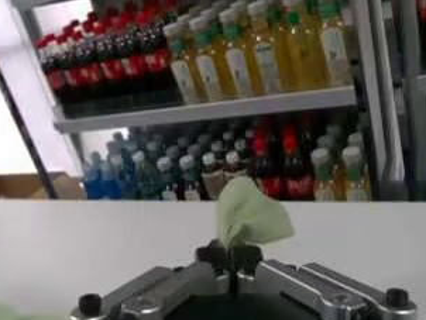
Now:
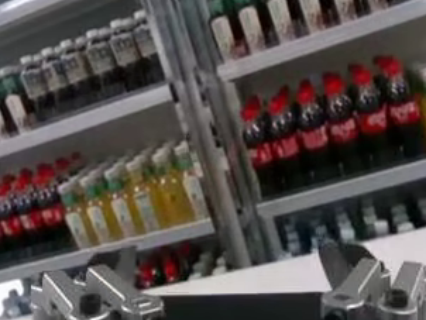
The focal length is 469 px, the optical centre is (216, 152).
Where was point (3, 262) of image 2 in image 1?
[106, 108]
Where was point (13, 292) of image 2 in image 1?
[117, 135]
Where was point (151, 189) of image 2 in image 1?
[277, 40]
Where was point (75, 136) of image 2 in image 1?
out of view
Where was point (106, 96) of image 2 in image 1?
out of view
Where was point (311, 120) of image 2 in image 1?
out of view
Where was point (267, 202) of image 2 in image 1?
out of view
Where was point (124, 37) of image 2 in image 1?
out of view
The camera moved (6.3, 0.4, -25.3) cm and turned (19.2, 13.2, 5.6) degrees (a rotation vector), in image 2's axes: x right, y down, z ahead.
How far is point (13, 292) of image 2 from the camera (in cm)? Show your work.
Same point in image 1: (117, 135)
Lens distortion: small
Corrected for the turn = (117, 135) rotated by (-19.2, -13.2, -5.6) degrees = (-6, 320)
Disparity in y = 320 − 292 = 28 px
Pixels from centre = 320 − 152 = 168 px
Depth = (focal length × move down − pixels from centre × move ahead) ÷ disparity = (469 × 0.4 − 168 × (-25.3)) ÷ 28 = (187.6 − (-4250.4)) ÷ 28 = 4438 ÷ 28 = 158.5 cm
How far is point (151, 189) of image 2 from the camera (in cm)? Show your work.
Same point in image 1: (277, 40)
Lens distortion: small
Corrected for the turn = (277, 40) rotated by (-19.2, -13.2, -5.6) degrees = (164, 200)
Disparity in x = 164 − 151 = 13 px
Pixels from centre = 164 − 216 = -52 px
Depth = (focal length × move right − pixels from centre × move ahead) ÷ disparity = (469 × 6.3 − (-52) × (-25.3)) ÷ 13 = (2954.7 − 1315.6) ÷ 13 = 1639.1 ÷ 13 = 126.1 cm
